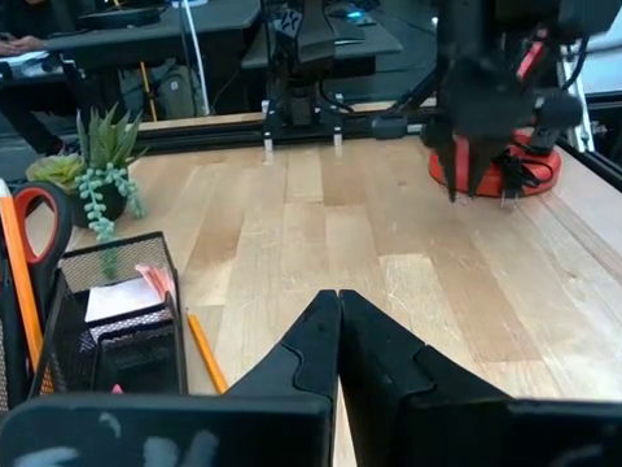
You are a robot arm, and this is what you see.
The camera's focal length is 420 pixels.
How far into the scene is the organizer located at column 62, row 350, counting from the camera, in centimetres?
That's 22.9 centimetres.
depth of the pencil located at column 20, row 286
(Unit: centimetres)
Depth: 21.1 centimetres.
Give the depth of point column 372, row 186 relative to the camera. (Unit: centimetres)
I'd estimate 52.6 centimetres.
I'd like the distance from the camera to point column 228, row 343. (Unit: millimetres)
It's roughly 321 millimetres from the lens.
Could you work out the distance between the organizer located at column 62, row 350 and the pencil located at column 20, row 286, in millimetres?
Roughly 45 millimetres in a straight line.
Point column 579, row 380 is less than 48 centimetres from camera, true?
Yes.
